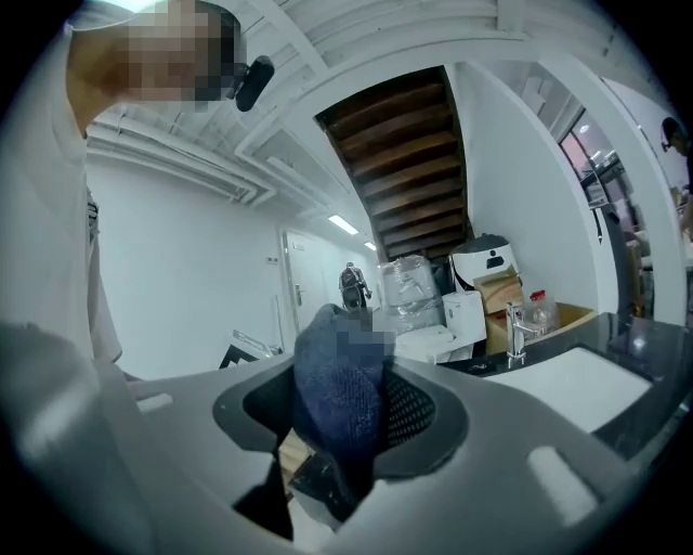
In this image, the depth of pixel (265, 270) is roughly 2.05 m.
The distance from the camera to pixel (332, 288) is 3.35 m.
The range from the camera to pixel (378, 203) is 1.95 m.
